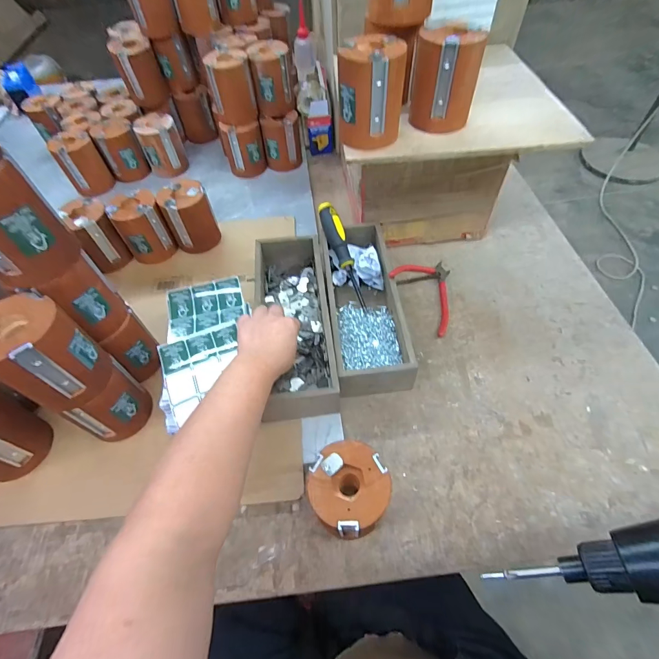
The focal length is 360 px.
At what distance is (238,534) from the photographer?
40.1cm

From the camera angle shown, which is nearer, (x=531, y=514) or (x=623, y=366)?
(x=531, y=514)

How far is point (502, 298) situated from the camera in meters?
0.58

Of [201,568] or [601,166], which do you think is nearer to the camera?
[201,568]

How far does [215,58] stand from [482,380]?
2.363 ft

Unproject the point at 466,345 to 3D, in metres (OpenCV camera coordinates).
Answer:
(0.201, 0.023, 0.529)

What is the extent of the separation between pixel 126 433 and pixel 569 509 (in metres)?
0.53

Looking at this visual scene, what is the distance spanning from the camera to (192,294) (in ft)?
1.65

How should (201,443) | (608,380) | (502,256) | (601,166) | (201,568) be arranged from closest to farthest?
1. (201,568)
2. (201,443)
3. (608,380)
4. (502,256)
5. (601,166)

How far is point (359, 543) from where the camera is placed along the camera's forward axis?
15.36 inches

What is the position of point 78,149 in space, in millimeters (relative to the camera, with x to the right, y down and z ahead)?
(-495, -355, 708)

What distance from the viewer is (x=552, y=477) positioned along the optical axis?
42.0 cm

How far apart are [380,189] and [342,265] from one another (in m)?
0.13

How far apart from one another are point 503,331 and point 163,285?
21.86 inches

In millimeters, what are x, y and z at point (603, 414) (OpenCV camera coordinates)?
(347, 108, 455)

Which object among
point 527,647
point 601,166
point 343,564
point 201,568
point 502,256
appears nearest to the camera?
point 201,568

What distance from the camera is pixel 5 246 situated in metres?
0.31

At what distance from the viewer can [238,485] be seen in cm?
28.9

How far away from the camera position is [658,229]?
153.6 centimetres

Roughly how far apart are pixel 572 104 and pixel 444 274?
2.35 m

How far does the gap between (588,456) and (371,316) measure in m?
0.32

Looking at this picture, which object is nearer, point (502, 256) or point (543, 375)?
point (543, 375)

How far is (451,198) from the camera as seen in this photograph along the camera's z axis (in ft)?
1.88
